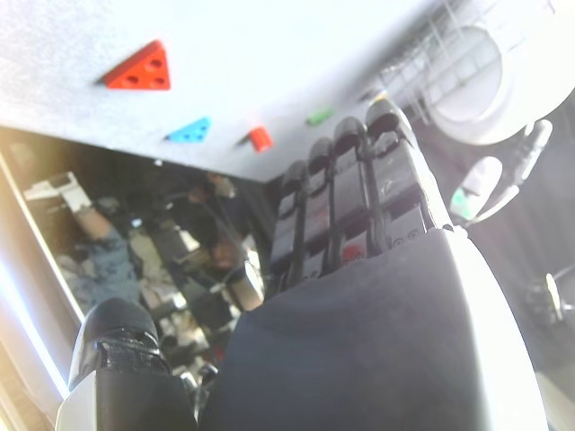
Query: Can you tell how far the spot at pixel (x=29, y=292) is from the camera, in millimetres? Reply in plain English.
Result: Measured from the camera, the spot at pixel (x=29, y=292) is 398 millimetres away.
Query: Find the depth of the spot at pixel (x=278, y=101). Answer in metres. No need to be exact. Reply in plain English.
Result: The depth of the spot at pixel (x=278, y=101) is 0.41 metres.
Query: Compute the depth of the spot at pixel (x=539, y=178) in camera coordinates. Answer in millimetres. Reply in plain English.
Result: Looking through the camera, the spot at pixel (x=539, y=178) is about 864 millimetres away.
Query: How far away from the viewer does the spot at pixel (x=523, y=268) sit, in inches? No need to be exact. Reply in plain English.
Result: From the viewpoint of this photo, the spot at pixel (x=523, y=268) is 37 inches away.
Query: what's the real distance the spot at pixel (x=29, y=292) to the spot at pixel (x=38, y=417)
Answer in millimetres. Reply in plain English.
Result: Measured in 3D, the distance from the spot at pixel (x=29, y=292) to the spot at pixel (x=38, y=417) is 162 millimetres.
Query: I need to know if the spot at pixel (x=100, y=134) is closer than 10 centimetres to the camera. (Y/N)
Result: N.
